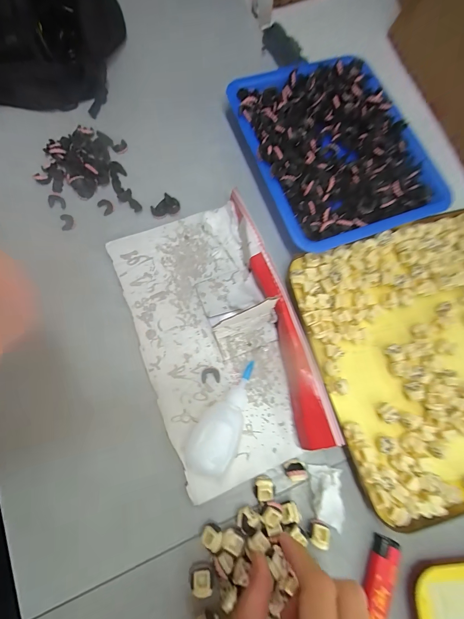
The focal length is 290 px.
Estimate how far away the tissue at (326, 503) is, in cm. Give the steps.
Edge pixels: (323, 465), (329, 527)
True size: about 4.9 cm
Size in pixels = sqrt((329 - 323)^2 + (527 - 465)^2) = 62 px
Depth = focal length * true size / size in pixels = 290 * 4.9 / 62 = 22.9 cm
